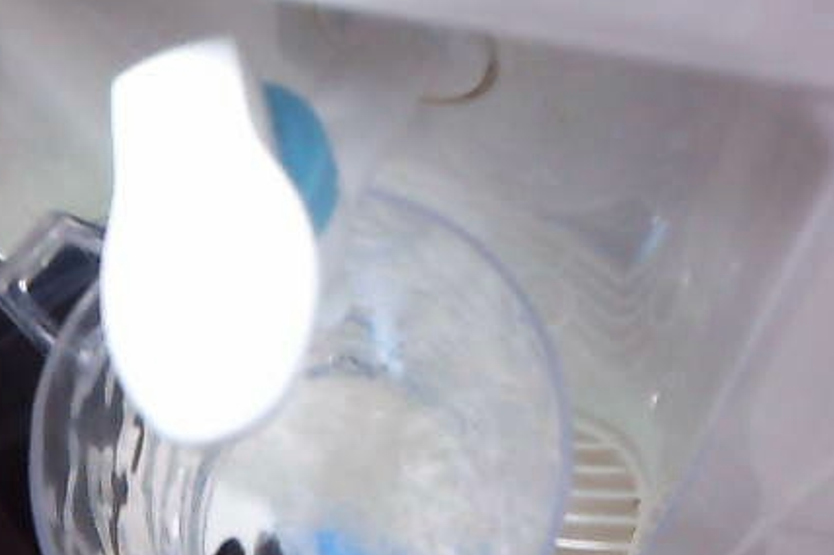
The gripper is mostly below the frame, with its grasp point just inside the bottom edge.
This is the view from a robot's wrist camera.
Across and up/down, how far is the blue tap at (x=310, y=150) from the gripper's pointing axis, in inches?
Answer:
In the end effector's frame, pointing the fingers straight at the blue tap at (x=310, y=150) calls for a shift of 0.3 inches to the right and 1.1 inches up.
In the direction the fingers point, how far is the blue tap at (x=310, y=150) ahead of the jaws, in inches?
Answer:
In the pointing direction, the distance still to close between the jaws and the blue tap at (x=310, y=150) is 1.4 inches.
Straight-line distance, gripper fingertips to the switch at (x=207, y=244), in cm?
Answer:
Straight-line range from the fingertips to the switch at (x=207, y=244): 3.7 centimetres.
